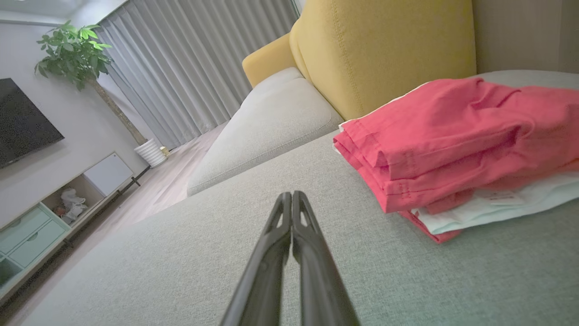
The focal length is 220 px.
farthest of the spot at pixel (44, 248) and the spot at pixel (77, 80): spot at pixel (77, 80)
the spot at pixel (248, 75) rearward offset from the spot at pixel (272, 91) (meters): 1.37
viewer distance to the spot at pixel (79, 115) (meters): 2.63
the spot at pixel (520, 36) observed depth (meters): 0.39
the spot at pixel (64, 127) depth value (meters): 2.42
